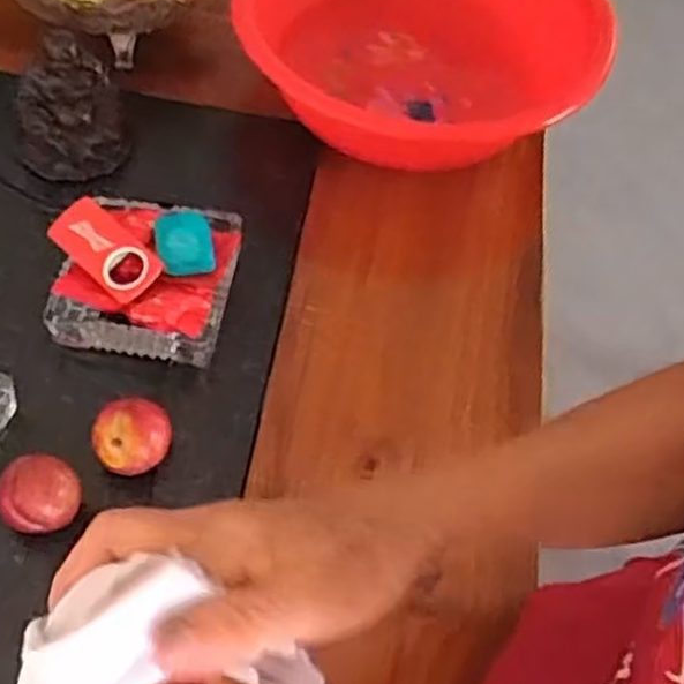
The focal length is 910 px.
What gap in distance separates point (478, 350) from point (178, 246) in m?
0.231

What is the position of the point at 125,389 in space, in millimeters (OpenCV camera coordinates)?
(-153, 33, 629)

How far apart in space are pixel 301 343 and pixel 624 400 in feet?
0.937

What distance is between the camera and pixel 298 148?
2.454 feet

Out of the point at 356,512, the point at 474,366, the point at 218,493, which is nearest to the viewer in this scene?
the point at 356,512

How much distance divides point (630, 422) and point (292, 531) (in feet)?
0.517

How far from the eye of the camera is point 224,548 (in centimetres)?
31.3

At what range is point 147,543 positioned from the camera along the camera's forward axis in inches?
13.18

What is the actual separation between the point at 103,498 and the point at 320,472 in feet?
0.472

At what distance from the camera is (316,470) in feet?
2.000

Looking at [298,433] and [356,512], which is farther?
[298,433]

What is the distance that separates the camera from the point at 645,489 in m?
0.393

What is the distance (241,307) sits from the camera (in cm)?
66.0

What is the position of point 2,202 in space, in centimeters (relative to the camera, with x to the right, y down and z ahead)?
(-27.2, -11.2, 69.8)

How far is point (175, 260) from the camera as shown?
62.2cm

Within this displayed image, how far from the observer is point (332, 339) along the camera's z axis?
0.656 meters

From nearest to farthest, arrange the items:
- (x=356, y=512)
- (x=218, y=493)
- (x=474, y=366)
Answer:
1. (x=356, y=512)
2. (x=218, y=493)
3. (x=474, y=366)

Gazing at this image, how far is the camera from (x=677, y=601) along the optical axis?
0.339 meters

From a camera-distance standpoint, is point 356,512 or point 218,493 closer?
point 356,512

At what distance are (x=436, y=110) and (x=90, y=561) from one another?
1.801 feet

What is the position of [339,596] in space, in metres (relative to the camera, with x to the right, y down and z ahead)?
(-0.002, 0.084, 0.311)

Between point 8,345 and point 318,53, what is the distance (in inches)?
18.06
